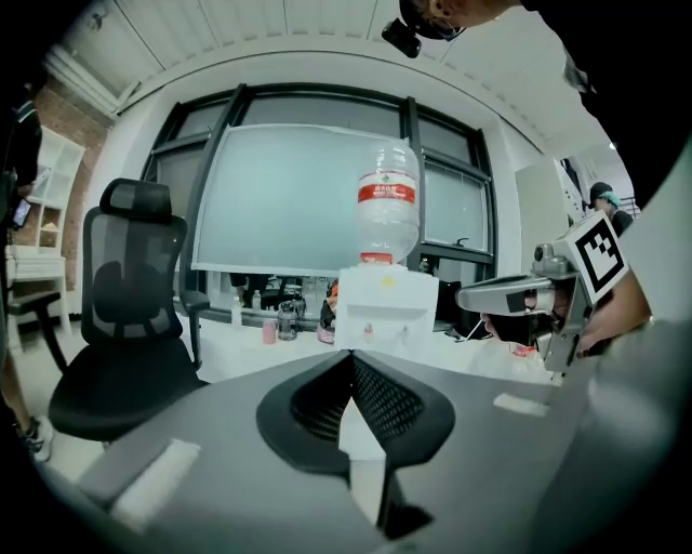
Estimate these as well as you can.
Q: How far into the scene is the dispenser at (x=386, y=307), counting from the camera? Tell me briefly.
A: It's roughly 45.3cm from the lens.
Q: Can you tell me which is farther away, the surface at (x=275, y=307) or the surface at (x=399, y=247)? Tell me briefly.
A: Probably the surface at (x=275, y=307).
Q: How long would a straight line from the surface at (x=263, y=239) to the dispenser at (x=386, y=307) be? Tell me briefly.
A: Around 97.9cm.
